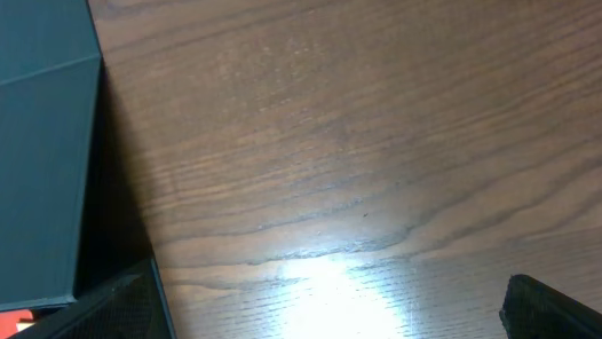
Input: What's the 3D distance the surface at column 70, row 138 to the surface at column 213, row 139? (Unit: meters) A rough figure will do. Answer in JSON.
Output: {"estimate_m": 0.10}
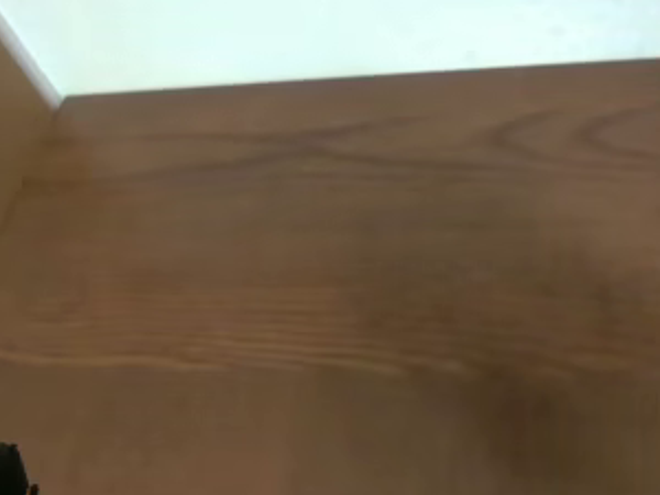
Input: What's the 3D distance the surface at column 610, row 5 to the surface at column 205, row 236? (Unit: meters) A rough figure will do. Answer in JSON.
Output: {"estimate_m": 0.45}
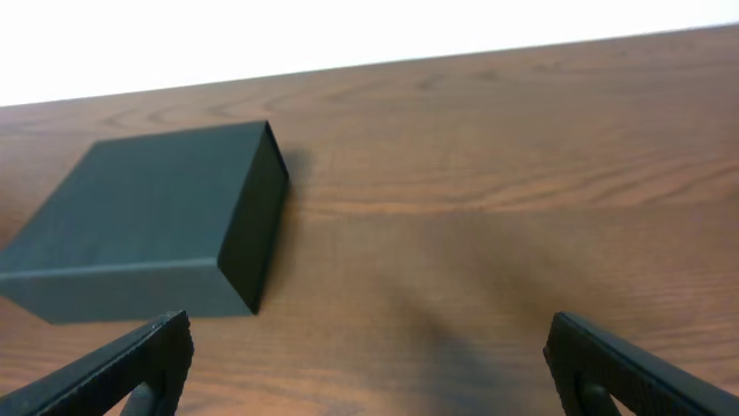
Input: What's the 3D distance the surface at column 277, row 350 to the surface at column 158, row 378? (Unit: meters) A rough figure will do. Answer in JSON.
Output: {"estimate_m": 0.23}
